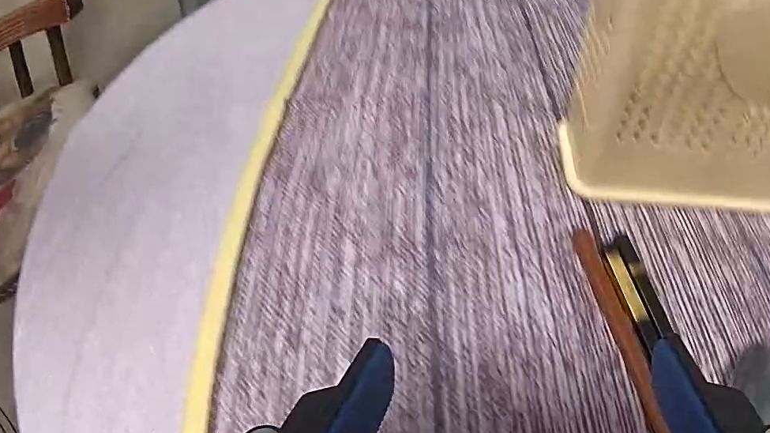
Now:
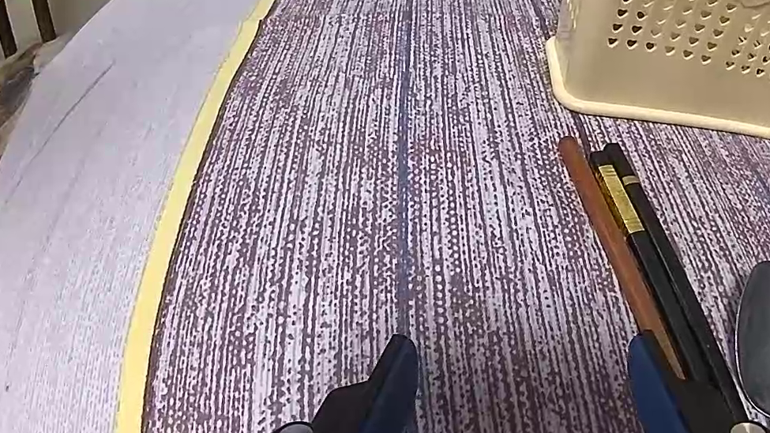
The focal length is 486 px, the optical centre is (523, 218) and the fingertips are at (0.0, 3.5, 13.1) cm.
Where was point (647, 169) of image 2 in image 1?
[651, 254]
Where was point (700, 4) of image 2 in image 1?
[701, 99]
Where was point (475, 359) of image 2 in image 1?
out of view
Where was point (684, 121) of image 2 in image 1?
[686, 203]
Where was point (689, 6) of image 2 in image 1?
[690, 101]
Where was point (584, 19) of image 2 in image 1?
[595, 118]
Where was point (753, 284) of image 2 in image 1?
[744, 363]
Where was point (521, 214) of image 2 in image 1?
[539, 303]
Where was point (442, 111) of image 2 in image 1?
[464, 202]
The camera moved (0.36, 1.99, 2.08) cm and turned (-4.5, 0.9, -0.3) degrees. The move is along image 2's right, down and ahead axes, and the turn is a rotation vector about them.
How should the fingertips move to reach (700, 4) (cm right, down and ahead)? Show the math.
In image 1: (701, 99)
Lens distortion: too large to triangulate
Depth by eye: about 16.9 cm
Right of the camera: about 7.0 cm
Down from the camera: about -8.4 cm
Offset = (right, down, depth) - fingertips = (7.0, -8.4, 16.9) - (0.0, 3.5, 13.1) = (7.0, -11.9, 3.8) cm
Is that point where the fingertips would close? no
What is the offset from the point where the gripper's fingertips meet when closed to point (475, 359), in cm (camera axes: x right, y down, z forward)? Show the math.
In image 1: out of view, so can't triangulate
Depth by eye: about 13.5 cm
Right of the camera = (x - centre x) * depth / focal length = (475 - 523) * 13.5 / 486 = -1.3 cm
Down from the camera = (y - centre y) * depth / focal length = (359 - 218) * 13.5 / 486 = 3.9 cm
Offset = (right, down, depth) - fingertips = (-1.3, 3.9, 13.5) - (0.0, 3.5, 13.1) = (-1.3, 0.4, 0.4) cm
Is that point where the fingertips would close? yes
